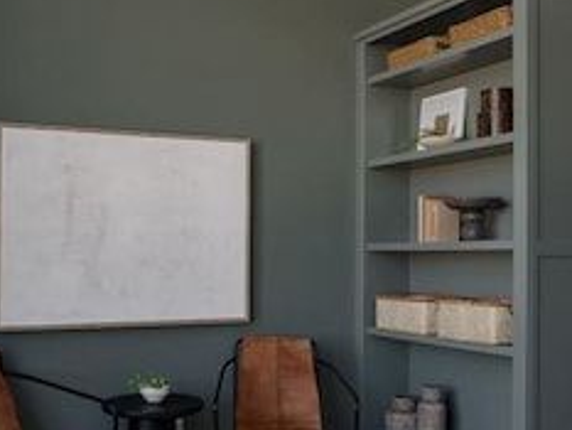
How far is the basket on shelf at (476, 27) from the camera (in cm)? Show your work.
Edges: (447, 40), (513, 13)
Actual span ≈ 30.3 cm
Span in the image = √((513 − 447)² + (40 − 13)²) = 71 px
Focal length ≈ 780 px
Distance = focal length × actual span ÷ span in the image = 780 × 30.3 ÷ 71 = 332.9 cm
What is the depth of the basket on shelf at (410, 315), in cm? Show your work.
Edges: (375, 313), (436, 316)
Actual span ≈ 29.6 cm
Span in the image = √((436 − 375)² + (316 − 313)²) = 61 px
Distance = focal length × actual span ÷ span in the image = 780 × 29.6 ÷ 61 = 378.5 cm
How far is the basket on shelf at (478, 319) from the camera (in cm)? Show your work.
Edges: (435, 320), (513, 323)
Actual span ≈ 33.2 cm
Span in the image = √((513 − 435)² + (323 − 320)²) = 78 px
Distance = focal length × actual span ÷ span in the image = 780 × 33.2 ÷ 78 = 332.0 cm
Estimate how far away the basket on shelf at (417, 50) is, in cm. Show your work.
Edges: (386, 63), (447, 39)
Actual span ≈ 31.8 cm
Span in the image = √((447 − 386)² + (63 − 39)²) = 66 px
Distance = focal length × actual span ÷ span in the image = 780 × 31.8 ÷ 66 = 375.8 cm
